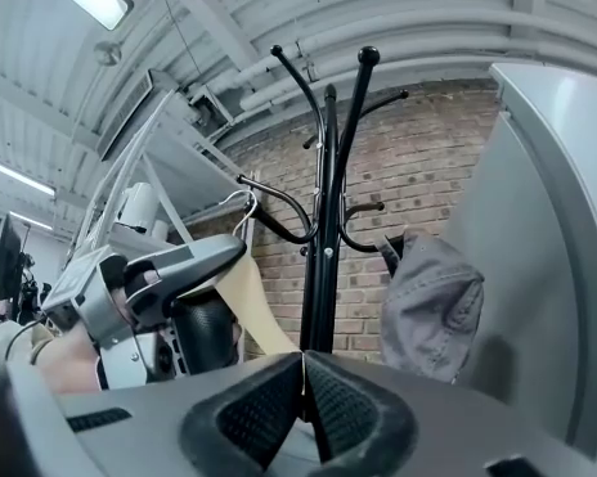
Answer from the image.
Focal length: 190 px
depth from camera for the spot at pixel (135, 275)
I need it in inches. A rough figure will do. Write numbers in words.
five inches
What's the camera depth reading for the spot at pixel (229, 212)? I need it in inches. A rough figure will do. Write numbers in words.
forty-seven inches
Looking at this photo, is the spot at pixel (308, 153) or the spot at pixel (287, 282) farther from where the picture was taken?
the spot at pixel (308, 153)
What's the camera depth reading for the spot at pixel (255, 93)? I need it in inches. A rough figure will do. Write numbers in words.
forty-three inches
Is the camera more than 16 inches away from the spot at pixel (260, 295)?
no
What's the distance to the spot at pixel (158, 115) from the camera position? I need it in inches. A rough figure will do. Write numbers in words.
twenty-two inches
